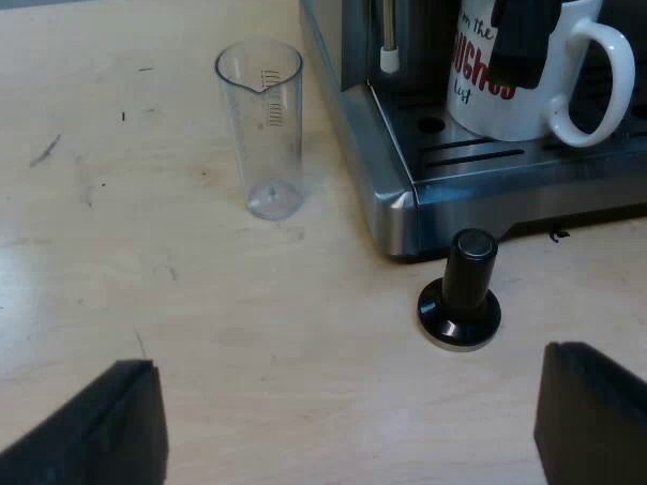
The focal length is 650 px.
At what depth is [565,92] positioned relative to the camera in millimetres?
402

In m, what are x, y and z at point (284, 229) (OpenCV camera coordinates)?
(-0.027, -0.009, 0.449)

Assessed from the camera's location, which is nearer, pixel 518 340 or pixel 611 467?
pixel 611 467

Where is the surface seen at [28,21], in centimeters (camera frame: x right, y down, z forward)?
(-28.4, -21.3, 63.8)

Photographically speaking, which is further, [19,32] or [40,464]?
[19,32]

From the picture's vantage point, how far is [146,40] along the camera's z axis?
0.61 m

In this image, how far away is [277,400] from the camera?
36.0 cm

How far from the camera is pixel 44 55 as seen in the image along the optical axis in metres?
0.60

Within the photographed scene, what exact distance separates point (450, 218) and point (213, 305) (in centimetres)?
15.7

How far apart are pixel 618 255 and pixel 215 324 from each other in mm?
267

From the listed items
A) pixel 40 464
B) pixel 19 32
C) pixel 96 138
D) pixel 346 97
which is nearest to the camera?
pixel 40 464

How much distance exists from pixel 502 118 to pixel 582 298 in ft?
0.41

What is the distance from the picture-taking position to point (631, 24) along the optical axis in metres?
0.48

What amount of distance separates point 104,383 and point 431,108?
38.0 centimetres

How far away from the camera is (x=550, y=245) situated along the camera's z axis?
438 millimetres

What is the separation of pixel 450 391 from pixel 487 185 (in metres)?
0.13

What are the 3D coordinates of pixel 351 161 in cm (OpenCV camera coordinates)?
(2.0, -5.7, 45.3)

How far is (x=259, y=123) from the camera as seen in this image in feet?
1.27

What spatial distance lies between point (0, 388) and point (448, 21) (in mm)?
360

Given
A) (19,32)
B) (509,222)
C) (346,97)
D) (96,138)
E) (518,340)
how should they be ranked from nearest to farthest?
(518,340) → (509,222) → (346,97) → (96,138) → (19,32)

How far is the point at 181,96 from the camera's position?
555mm

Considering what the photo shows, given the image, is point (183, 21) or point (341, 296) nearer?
point (341, 296)

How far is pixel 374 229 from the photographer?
416 millimetres
